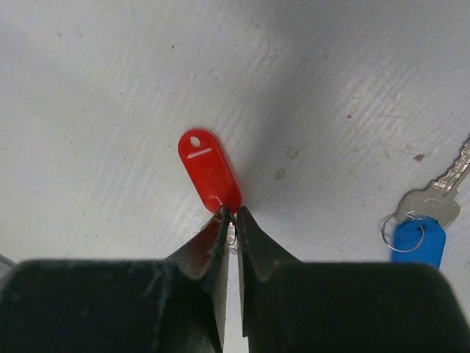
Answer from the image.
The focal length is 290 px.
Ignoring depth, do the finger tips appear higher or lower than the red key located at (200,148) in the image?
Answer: lower
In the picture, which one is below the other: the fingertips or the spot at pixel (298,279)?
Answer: the spot at pixel (298,279)
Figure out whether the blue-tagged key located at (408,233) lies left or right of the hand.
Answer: right
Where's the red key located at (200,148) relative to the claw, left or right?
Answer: left
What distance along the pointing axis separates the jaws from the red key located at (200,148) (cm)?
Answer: 1.9
